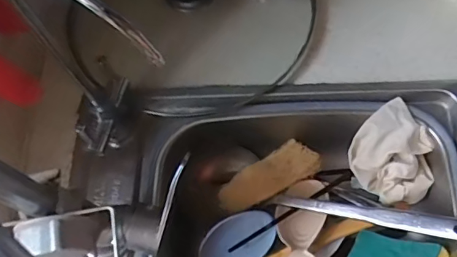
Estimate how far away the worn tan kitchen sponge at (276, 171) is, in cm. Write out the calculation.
Edge pixels: (219, 204), (317, 152)
True size: about 14.0 cm
Apparent size = sqrt((317 - 219)^2 + (204 - 152)^2) = 111 px
Focal length: about 480 px
Depth = focal length * true size / apparent size = 480 * 14.0 / 111 = 60.5 cm
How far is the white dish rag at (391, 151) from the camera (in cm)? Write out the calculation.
Edge pixels: (395, 97), (395, 203)
True size: about 12.6 cm
Apparent size = 203 - 97 = 106 px
Depth = focal length * true size / apparent size = 480 * 12.6 / 106 = 57.1 cm
